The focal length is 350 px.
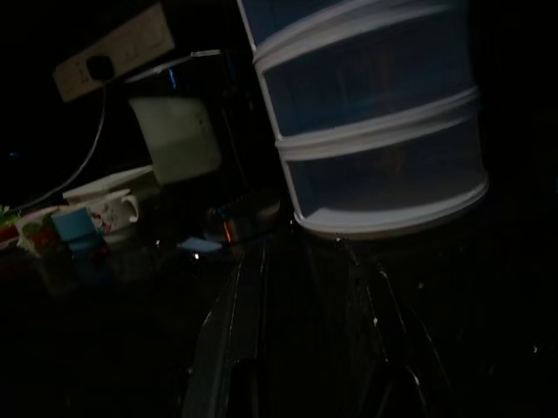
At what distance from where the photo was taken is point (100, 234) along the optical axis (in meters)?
0.628

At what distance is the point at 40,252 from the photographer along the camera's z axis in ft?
2.117

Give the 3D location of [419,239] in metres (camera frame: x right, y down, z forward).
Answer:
(0.131, 0.028, 0.334)

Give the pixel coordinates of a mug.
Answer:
(110, 213)

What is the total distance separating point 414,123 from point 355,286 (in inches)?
10.33

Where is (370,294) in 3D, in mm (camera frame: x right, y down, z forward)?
(20, 19, 80)

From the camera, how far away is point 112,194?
63.3 cm

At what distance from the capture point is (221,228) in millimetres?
482

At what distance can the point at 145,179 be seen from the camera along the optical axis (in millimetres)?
657

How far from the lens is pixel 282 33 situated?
329 mm

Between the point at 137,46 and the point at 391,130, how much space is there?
563 mm

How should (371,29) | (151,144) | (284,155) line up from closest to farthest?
(371,29) → (284,155) → (151,144)

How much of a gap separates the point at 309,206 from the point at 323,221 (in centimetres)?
3.2

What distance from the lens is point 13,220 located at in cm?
68.1

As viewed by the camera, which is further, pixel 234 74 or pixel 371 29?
pixel 234 74

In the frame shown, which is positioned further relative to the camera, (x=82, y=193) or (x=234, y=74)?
(x=82, y=193)

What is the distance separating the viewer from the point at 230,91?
522 mm

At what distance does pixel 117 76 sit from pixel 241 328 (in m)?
0.775
